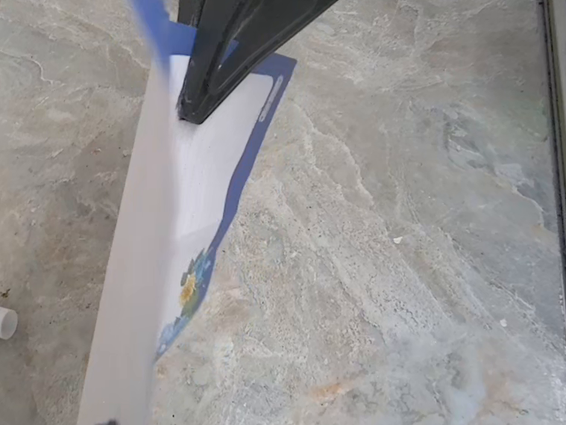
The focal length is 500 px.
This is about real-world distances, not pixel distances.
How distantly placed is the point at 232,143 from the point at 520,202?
1.016 ft

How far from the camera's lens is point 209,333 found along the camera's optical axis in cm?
42.2

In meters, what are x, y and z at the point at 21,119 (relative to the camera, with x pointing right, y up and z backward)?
(-0.323, 0.107, -0.562)

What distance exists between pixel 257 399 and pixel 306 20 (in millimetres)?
276

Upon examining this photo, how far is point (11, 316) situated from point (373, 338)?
0.300 meters

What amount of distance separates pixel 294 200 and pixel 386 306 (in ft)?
0.365

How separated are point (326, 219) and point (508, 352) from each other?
0.475 ft

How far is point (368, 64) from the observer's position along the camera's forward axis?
569 millimetres

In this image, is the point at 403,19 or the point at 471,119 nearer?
the point at 471,119

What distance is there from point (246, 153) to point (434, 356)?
228mm

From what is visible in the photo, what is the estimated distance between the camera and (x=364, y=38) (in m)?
0.589

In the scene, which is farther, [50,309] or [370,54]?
[370,54]

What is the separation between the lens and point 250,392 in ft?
1.311

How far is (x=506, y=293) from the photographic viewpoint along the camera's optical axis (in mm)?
439

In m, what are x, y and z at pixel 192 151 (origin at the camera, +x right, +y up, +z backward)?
(-0.037, 0.023, -0.205)

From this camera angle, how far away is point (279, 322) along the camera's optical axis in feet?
1.400

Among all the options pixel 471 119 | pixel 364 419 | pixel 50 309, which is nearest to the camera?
pixel 364 419

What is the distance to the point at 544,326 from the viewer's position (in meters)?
0.428

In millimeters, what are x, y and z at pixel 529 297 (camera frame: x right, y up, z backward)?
(160, -53, -439)

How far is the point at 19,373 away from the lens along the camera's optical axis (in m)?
0.401

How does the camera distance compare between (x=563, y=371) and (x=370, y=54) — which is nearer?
(x=563, y=371)

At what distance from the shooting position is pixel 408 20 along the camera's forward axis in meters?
0.597

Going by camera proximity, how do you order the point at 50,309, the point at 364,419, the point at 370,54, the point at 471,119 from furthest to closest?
the point at 370,54 → the point at 471,119 → the point at 50,309 → the point at 364,419
